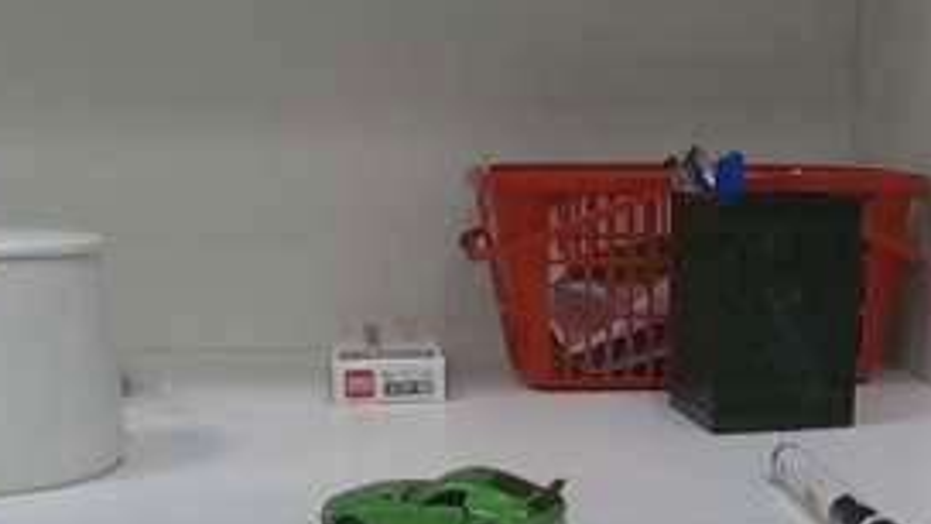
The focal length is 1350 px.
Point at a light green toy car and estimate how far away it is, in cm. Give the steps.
Pixel: (443, 522)
Opposite edges: (320, 515), (566, 515)
Size in the image = 566 - 320 = 246 px
Real size ≈ 8.2 cm
Depth = focal length · real size / size in the image = 1350 · 8.2 / 246 = 45.0 cm
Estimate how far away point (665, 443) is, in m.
0.607
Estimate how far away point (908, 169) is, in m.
0.780
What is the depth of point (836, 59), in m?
0.876
